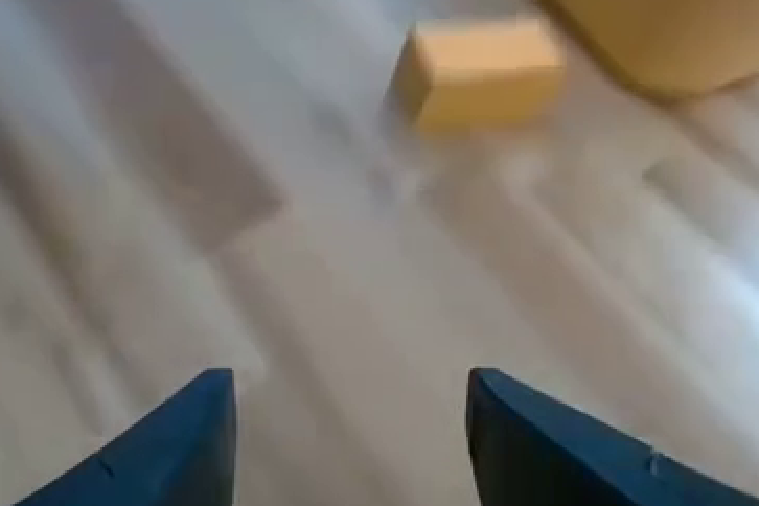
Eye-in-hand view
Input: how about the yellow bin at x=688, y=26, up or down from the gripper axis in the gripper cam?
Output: Looks like up.
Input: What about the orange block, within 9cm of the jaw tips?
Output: No
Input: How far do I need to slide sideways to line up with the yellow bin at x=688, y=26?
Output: My estimate is 14.8cm right.
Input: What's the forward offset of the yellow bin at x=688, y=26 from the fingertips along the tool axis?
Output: Roughly 19.5cm.
